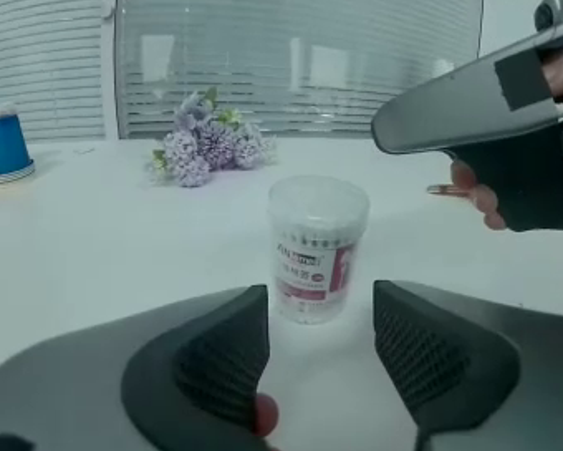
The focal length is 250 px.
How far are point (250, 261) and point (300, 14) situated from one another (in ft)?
1.820

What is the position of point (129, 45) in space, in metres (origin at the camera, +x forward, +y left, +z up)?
(0.410, 0.339, 0.359)

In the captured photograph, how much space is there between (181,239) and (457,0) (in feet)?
3.077

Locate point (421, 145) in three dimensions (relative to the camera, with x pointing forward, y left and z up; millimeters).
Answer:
(90, -58, 32)

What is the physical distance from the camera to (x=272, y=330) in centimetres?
15.0

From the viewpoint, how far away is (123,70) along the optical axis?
435 millimetres

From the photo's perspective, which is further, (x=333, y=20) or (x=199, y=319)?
(x=333, y=20)

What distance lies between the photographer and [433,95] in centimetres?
7.7

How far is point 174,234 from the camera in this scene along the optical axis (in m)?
0.227

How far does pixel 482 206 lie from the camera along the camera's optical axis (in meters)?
0.105

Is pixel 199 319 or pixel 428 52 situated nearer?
pixel 199 319

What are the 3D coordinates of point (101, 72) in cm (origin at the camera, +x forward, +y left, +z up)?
(41.8, 39.8, 30.1)

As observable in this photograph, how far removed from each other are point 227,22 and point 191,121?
30.8 centimetres

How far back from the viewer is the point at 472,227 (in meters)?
0.241

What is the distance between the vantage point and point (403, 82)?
1.857 feet

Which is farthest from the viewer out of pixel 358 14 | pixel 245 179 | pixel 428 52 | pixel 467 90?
pixel 428 52

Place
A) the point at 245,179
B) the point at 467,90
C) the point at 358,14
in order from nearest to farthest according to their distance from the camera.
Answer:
the point at 467,90 < the point at 245,179 < the point at 358,14

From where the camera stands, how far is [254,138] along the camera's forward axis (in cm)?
35.9

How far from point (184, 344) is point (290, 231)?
6.8cm

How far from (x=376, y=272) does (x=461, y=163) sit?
112 millimetres

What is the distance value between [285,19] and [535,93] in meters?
0.576

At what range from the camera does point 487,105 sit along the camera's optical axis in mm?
63

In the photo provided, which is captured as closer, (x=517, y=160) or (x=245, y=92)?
(x=517, y=160)
